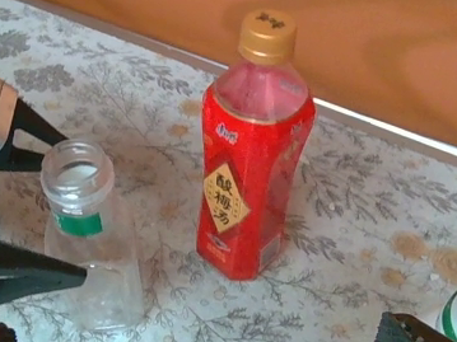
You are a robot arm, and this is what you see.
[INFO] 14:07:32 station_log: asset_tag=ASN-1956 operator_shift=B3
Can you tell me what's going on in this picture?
A black gripper is next to a clear bottle without a cap, with a red drink bottle standing nearby on a surface with a floral pattern.
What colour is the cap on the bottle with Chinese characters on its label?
The cap is gold.
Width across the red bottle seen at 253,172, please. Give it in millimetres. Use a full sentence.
To grasp the red bottle seen at 253,172, the gripper must open about 64 mm.
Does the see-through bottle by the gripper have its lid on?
No, it is open with no lid on.
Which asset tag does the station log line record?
ASN-1956
